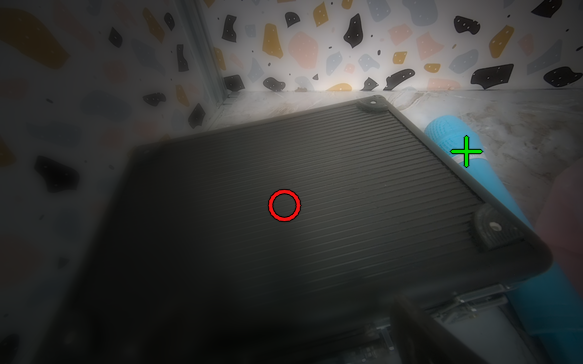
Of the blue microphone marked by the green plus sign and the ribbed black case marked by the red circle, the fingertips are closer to the ribbed black case.
